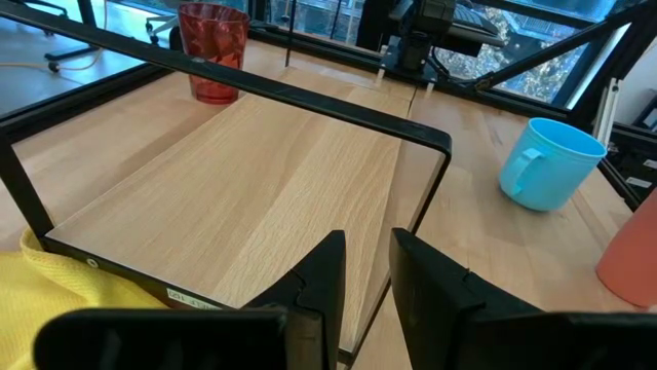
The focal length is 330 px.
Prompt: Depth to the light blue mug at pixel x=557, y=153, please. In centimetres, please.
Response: It's 36.2 cm away.

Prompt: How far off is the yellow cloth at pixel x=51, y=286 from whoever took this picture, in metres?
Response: Roughly 0.201 m.

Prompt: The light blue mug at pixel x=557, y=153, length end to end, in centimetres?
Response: 11.5 cm end to end.

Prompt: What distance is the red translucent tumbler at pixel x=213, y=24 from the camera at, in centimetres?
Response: I'd estimate 41.3 cm.

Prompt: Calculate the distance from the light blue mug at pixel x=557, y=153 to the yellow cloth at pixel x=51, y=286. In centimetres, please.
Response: ~46.0 cm

